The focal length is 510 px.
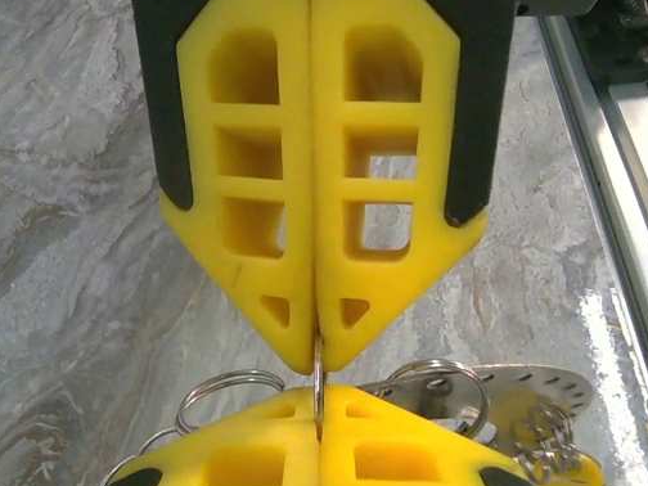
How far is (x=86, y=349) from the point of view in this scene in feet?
0.93

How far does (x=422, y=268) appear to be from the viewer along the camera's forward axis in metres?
0.07

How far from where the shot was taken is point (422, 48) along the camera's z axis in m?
0.06

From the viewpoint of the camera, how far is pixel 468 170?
0.07m

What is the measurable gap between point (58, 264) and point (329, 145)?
308 mm

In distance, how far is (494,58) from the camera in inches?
2.48

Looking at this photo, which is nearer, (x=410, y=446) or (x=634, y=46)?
(x=410, y=446)

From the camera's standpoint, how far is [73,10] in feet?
1.70

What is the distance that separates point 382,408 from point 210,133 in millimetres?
50

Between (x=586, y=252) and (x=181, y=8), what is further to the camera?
(x=586, y=252)

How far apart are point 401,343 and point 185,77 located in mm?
202

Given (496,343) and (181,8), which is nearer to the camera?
(181,8)

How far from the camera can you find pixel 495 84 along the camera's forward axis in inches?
2.52

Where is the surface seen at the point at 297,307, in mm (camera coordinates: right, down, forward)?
(-4, 10, 81)

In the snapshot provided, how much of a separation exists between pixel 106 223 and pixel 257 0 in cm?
30.4

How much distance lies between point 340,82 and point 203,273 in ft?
0.80

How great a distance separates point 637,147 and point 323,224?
11.09 inches

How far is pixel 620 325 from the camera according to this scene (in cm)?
23.5

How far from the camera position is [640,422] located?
212 mm

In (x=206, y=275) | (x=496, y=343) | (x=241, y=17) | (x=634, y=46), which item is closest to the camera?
(x=241, y=17)

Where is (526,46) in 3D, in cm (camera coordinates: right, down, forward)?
(14.2, -13.8, 35.2)

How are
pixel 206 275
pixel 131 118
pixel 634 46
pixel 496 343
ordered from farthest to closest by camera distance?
pixel 131 118 → pixel 634 46 → pixel 206 275 → pixel 496 343

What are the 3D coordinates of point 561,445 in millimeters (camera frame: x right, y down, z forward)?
(82, 70, 178)
